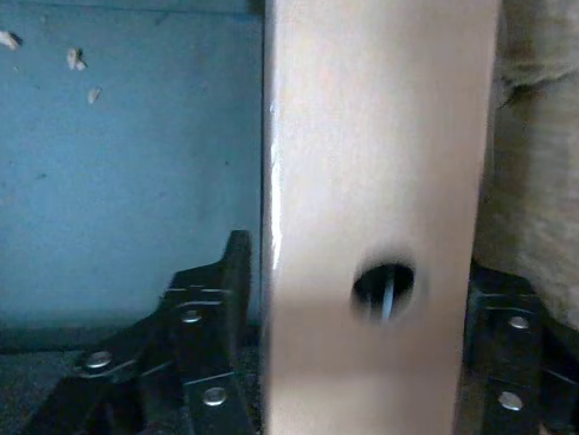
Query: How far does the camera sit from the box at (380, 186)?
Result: I'd estimate 11.9cm.
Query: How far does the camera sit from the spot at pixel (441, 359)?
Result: I'd estimate 12.5cm.
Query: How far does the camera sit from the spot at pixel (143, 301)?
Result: I'd estimate 29.1cm.
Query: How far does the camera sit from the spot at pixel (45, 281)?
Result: I'd estimate 27.9cm.
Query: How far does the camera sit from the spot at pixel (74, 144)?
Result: I'd estimate 26.0cm.
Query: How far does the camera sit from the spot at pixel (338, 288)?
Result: I'd estimate 12.2cm.
